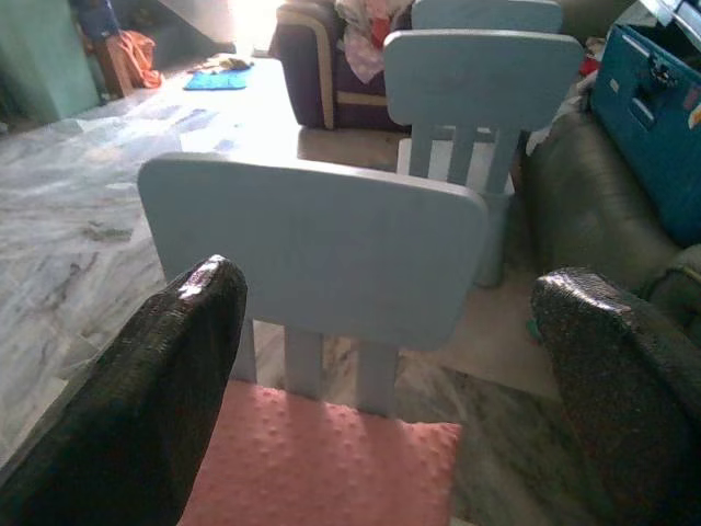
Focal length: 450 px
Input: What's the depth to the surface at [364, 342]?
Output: approximately 51.9 cm
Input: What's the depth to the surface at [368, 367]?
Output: approximately 53.4 cm
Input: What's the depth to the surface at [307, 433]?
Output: approximately 50.7 cm
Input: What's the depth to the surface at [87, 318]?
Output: approximately 116.3 cm
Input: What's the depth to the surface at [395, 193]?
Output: approximately 42.3 cm
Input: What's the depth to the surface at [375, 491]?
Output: approximately 45.6 cm
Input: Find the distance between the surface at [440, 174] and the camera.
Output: approximately 107.8 cm
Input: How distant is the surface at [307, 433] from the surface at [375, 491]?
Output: approximately 10.0 cm
